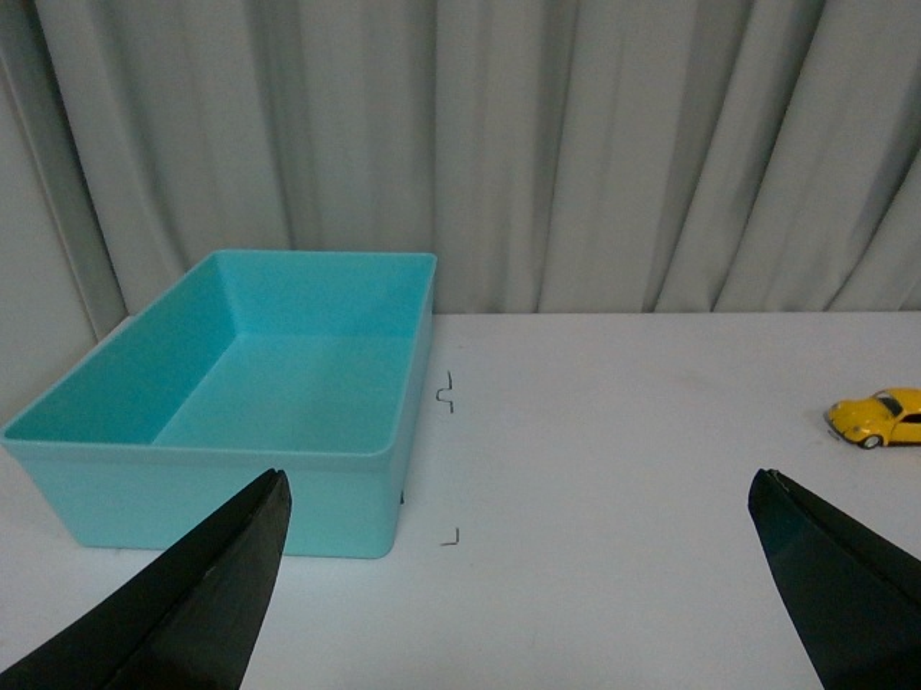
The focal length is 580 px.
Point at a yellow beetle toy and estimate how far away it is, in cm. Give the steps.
Pixel: (879, 417)
Edge pixels: (872, 395), (875, 446)
Size in pixels = √((875 - 872)² + (446 - 395)²) = 51 px
Real size ≈ 4.3 cm
Distance from the camera = focal length × real size / size in pixels = 580 × 4.3 / 51 = 48.9 cm
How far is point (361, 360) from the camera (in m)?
0.599
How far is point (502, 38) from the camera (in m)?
0.495
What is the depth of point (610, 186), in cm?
57.4
